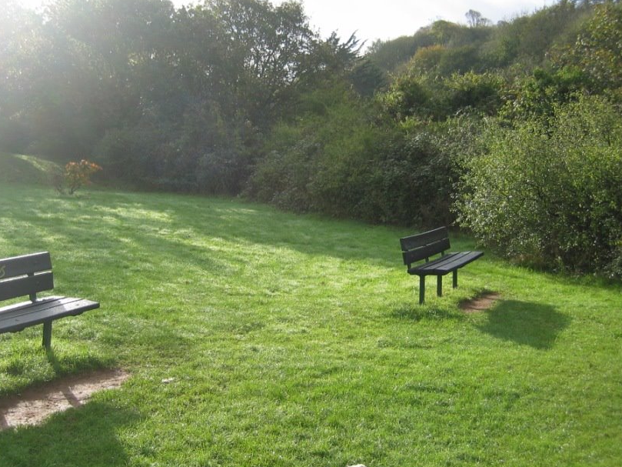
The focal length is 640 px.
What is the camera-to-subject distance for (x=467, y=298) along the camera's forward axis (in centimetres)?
965

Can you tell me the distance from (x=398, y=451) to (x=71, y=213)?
14.9m

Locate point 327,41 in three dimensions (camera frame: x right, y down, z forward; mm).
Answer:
(949, -11411, 38400)

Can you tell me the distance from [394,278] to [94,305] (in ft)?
20.3

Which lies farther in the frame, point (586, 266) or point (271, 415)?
point (586, 266)

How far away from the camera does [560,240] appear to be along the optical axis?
478 inches

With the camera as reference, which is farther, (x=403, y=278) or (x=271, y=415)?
(x=403, y=278)

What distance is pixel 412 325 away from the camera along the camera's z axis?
26.8 ft

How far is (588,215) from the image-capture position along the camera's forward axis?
11.8 metres

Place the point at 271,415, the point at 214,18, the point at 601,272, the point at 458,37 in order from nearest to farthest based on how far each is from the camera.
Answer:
1. the point at 271,415
2. the point at 601,272
3. the point at 214,18
4. the point at 458,37

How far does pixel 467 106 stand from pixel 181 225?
12.9 meters

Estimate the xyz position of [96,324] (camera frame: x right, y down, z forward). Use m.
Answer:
(-2.47, 1.04, 7.32)

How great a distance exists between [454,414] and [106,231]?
432 inches

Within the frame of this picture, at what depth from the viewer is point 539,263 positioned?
40.8 feet

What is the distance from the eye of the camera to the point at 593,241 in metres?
11.8

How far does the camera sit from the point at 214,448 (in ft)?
14.6

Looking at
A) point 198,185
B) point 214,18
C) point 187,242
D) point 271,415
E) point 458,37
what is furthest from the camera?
point 458,37

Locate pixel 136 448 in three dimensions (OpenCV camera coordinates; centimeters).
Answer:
(-120, 148, 439)

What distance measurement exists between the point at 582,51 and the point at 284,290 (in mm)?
16881

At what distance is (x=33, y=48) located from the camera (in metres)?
33.6

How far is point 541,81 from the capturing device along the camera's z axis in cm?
2169

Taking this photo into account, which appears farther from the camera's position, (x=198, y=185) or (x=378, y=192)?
(x=198, y=185)

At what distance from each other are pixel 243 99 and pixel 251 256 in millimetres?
23887
